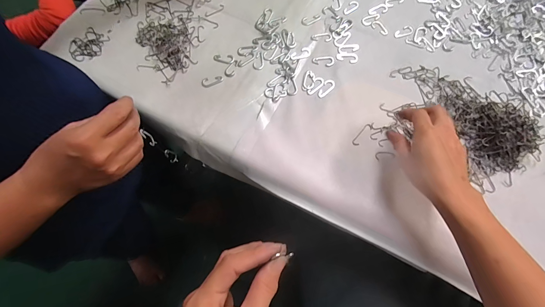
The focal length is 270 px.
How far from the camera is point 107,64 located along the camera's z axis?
0.51 m

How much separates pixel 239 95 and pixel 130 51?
0.773 ft

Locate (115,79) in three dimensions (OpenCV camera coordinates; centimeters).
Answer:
(-28.2, -13.3, 49.2)

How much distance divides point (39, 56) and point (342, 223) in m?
0.49

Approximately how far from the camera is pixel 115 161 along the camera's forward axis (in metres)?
0.29

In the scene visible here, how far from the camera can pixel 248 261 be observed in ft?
0.71

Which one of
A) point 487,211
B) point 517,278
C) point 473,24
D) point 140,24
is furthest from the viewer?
point 140,24

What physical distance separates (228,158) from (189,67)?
0.19 meters

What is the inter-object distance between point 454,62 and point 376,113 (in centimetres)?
16.7

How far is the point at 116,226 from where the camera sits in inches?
19.62

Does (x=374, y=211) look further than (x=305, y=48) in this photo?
No

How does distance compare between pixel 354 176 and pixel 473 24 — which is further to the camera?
pixel 473 24

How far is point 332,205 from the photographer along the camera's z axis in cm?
39.4

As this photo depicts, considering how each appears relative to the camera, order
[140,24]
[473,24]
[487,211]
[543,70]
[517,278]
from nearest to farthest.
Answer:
[517,278] < [487,211] < [543,70] < [473,24] < [140,24]

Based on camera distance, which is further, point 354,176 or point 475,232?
point 354,176

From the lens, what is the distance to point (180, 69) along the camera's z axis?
0.49 metres

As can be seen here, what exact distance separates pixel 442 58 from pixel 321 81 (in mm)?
209

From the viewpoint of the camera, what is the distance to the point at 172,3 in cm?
55.3

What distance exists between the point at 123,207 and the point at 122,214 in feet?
0.04

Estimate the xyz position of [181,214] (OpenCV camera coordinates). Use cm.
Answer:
(-37.1, 25.1, 112.3)

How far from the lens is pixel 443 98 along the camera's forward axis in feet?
1.43

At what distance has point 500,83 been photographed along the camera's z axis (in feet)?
1.44

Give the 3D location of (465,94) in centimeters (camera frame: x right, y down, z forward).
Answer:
(30.6, -9.3, 43.6)
